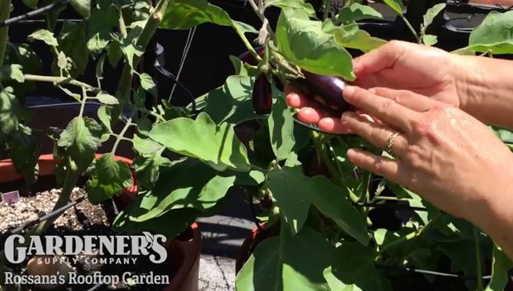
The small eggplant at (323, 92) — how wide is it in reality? 0.033 m
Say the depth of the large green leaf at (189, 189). 1.055 m
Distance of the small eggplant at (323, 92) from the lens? 1.010 m
